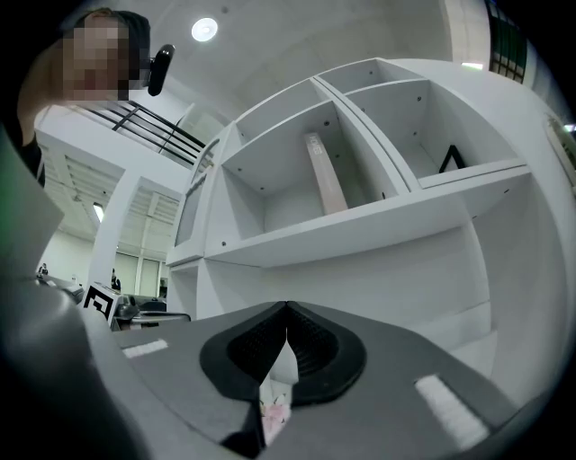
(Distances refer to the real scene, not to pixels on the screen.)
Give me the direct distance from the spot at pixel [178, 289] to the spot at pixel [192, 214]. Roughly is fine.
31 centimetres
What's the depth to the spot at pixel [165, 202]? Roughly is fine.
187 centimetres
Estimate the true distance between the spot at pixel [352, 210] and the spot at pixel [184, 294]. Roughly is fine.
63 centimetres
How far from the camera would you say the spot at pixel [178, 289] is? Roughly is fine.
42 centimetres
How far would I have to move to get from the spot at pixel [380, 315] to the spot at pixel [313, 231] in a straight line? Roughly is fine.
33 centimetres
